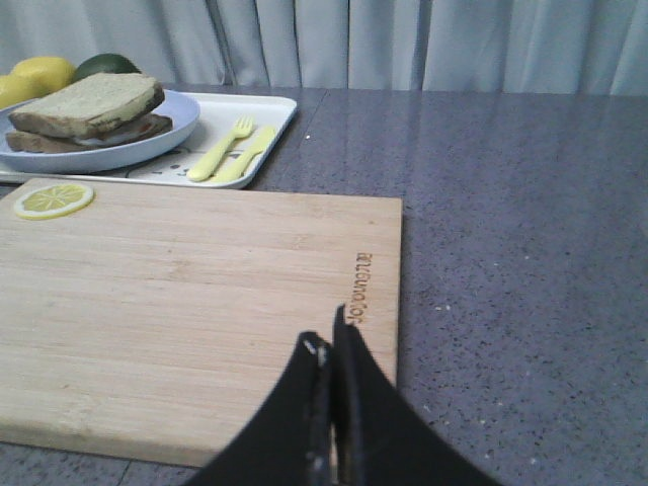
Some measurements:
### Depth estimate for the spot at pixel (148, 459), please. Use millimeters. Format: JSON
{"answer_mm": 226}

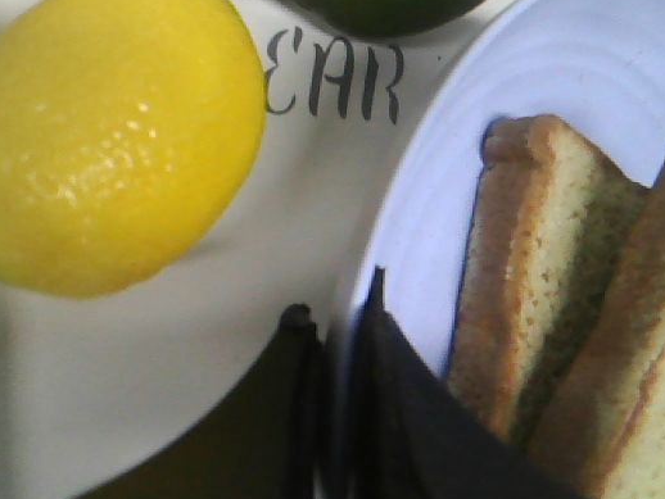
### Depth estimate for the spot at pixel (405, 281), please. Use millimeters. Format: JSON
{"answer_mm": 167}

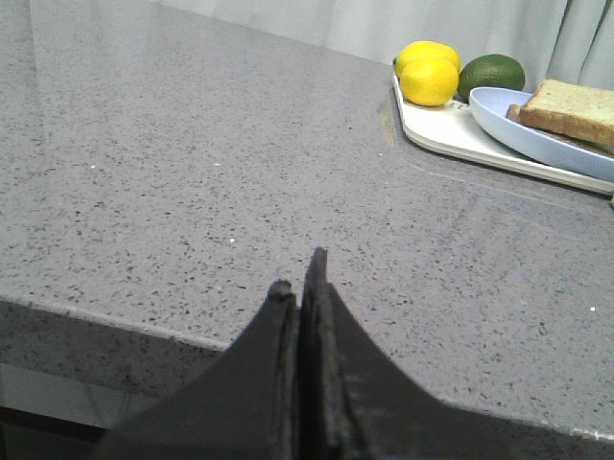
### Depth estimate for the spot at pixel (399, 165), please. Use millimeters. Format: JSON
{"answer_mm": 382}

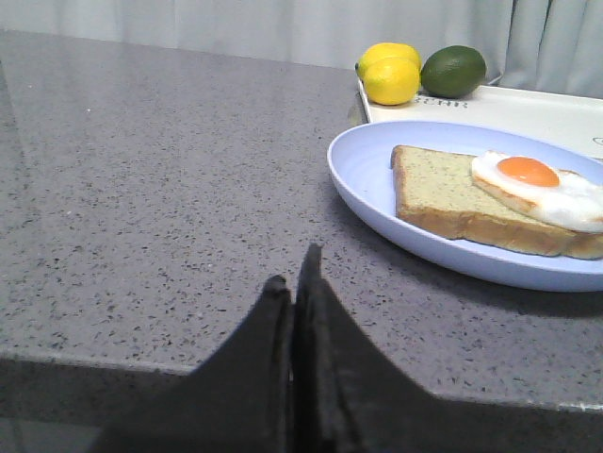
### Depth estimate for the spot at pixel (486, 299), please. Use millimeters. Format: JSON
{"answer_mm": 244}

